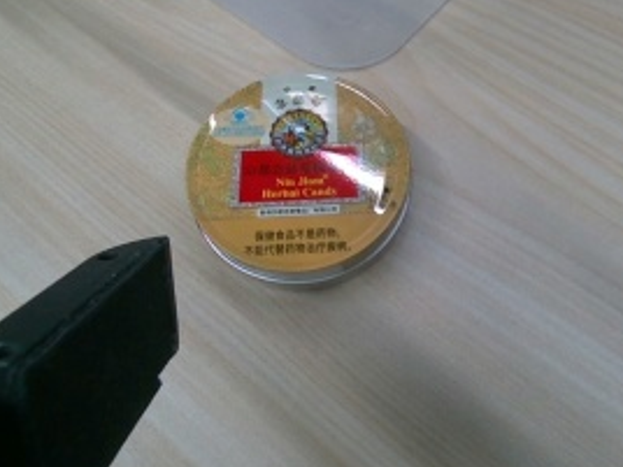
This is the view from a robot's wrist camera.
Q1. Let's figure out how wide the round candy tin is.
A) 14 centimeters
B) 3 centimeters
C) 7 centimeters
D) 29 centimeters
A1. C

